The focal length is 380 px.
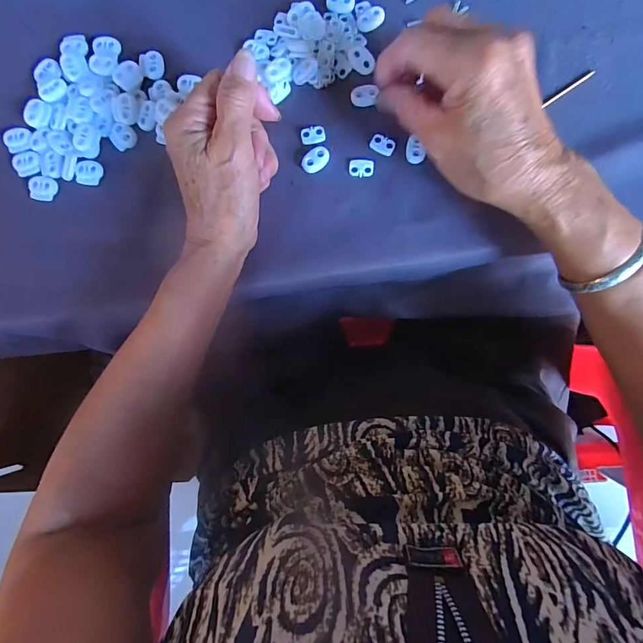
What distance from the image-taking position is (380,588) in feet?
0.572

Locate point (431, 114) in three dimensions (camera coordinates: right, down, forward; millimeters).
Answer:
(68, -127, 234)

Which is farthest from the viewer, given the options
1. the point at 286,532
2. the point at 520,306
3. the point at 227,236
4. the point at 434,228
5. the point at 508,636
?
the point at 520,306

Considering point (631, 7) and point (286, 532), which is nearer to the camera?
point (286, 532)

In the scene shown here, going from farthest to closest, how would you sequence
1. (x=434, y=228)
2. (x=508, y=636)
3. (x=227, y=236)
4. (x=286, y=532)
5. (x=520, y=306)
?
(x=520, y=306)
(x=434, y=228)
(x=227, y=236)
(x=286, y=532)
(x=508, y=636)

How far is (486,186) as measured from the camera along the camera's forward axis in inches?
8.83

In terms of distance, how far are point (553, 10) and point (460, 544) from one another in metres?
0.380

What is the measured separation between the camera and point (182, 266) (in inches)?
9.74

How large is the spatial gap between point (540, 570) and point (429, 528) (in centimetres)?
5.1

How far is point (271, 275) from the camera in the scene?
297 mm

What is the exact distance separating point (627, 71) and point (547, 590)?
1.153 feet

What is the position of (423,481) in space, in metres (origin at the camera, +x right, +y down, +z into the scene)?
(0.061, 0.096, 0.229)

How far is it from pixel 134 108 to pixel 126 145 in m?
0.029

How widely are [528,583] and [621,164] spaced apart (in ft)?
0.954

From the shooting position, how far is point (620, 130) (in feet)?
0.930

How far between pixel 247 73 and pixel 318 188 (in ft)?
0.299

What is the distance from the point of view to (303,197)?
29.5 cm

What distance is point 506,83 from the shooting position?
0.655 feet

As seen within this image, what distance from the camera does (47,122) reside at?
0.311m

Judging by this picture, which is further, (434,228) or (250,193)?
(434,228)

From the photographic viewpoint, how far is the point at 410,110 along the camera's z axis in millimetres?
245

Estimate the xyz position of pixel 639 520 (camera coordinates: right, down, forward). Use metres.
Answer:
(0.252, 0.157, 0.303)

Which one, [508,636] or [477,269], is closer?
[508,636]
